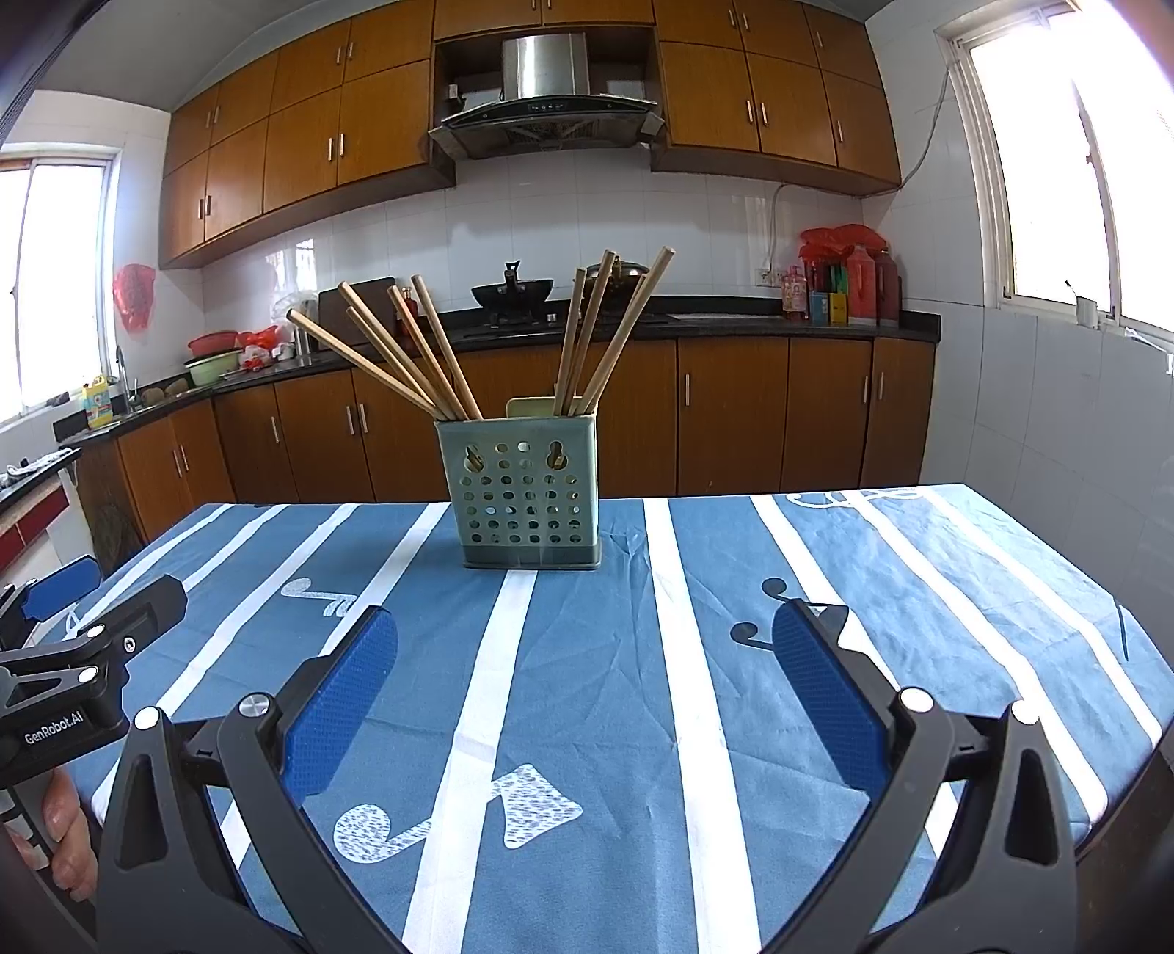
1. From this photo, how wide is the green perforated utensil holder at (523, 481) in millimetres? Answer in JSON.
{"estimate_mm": 130}
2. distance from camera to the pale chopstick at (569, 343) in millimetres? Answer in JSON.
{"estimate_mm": 312}
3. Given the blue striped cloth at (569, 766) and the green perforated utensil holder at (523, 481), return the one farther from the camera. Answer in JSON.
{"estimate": "green perforated utensil holder"}
